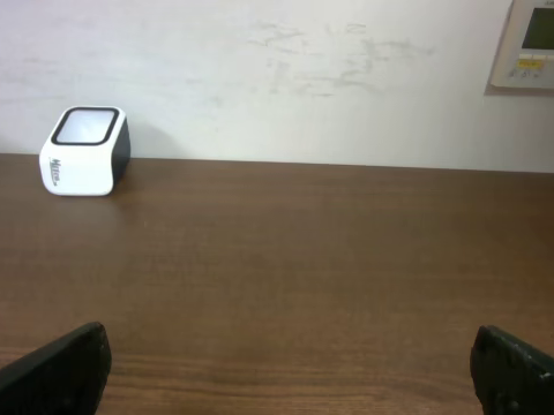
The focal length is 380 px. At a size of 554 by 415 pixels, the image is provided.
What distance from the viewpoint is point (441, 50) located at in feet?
1.752

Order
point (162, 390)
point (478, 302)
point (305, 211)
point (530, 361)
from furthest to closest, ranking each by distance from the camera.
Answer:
1. point (305, 211)
2. point (478, 302)
3. point (162, 390)
4. point (530, 361)

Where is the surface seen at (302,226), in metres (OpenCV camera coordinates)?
(0.032, 0.023, 0.456)

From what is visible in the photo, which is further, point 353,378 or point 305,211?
point 305,211

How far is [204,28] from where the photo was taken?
1.732 ft

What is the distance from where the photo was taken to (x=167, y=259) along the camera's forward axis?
1.289 feet

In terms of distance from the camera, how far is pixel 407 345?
303mm

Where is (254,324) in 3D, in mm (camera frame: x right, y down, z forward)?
(-19, 100, 319)

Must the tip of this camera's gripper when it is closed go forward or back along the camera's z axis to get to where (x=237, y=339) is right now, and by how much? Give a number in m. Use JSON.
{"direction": "forward", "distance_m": 0.211}

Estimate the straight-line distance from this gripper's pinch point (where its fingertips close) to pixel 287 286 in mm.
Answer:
271

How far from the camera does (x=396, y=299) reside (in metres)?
0.350

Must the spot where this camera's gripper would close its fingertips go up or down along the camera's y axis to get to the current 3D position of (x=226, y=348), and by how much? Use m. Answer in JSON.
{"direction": "down", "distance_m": 0.077}

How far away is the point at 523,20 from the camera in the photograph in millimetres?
511

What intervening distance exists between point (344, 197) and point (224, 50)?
27.5 cm

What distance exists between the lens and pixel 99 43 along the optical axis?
0.541m

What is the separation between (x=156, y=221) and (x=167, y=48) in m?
0.262

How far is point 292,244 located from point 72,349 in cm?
34.8

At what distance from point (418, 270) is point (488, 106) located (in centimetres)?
34.6

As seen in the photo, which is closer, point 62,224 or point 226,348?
point 226,348

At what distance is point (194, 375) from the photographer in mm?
275

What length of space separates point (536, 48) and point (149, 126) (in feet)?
1.954

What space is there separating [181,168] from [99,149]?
13.2 cm

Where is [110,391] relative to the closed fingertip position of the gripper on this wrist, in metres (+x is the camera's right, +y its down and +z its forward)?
(-0.119, 0.094, 0.169)

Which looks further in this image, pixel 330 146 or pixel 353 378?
pixel 330 146

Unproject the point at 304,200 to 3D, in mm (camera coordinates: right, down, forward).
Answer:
(38, -10, 516)

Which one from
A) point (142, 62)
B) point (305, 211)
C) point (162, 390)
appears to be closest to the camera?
point (162, 390)

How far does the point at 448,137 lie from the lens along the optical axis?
1.971 ft
